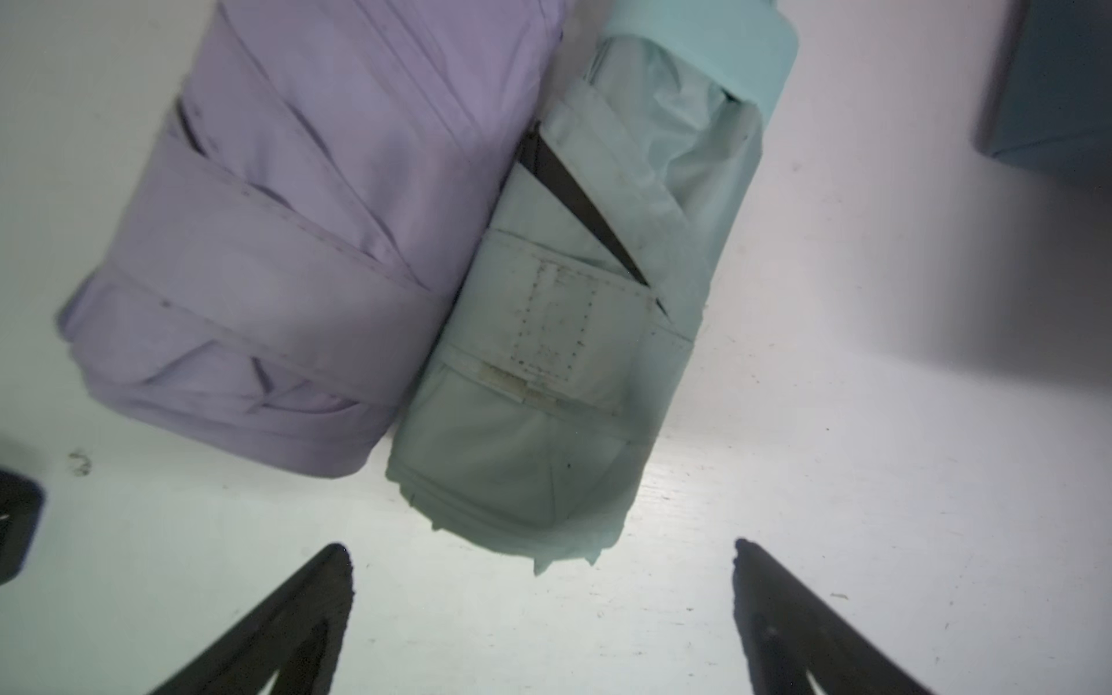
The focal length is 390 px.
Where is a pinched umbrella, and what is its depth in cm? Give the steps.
Position in the image: (530, 423)
Edges: (492, 220), (703, 303)
Apparent span = sqrt((703 - 492)^2 + (303 - 220)^2) = 227 px
Physical span: about 6.0 cm
Depth = focal length * physical span / apparent span = 390 * 6.0 / 227 = 10.3 cm
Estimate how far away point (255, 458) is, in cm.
9.4
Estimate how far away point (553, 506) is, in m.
0.105
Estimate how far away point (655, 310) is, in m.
0.100
